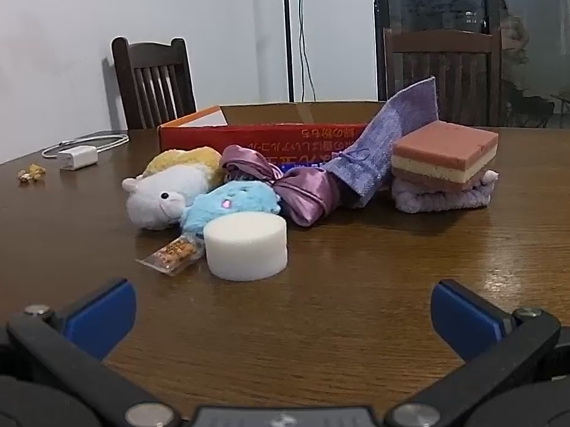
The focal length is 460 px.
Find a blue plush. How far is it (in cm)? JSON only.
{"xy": [238, 197], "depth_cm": 36.2}
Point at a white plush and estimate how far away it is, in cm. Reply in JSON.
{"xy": [160, 197], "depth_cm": 38.4}
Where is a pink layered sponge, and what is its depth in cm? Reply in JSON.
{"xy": [444, 155], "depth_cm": 35.5}
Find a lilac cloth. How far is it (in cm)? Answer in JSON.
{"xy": [363, 166], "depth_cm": 39.2}
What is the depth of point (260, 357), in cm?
22.0
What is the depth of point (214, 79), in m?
1.775
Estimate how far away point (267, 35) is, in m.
2.165
